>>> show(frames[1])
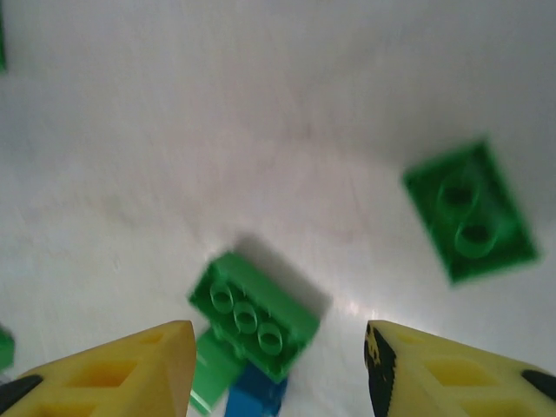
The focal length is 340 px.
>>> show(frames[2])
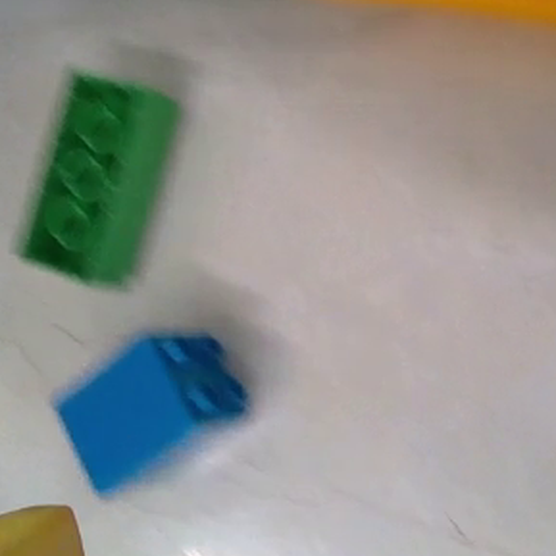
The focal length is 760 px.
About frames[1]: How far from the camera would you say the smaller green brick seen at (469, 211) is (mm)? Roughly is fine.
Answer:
125 millimeters
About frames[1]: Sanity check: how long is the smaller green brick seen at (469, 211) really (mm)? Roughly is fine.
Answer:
47 millimeters
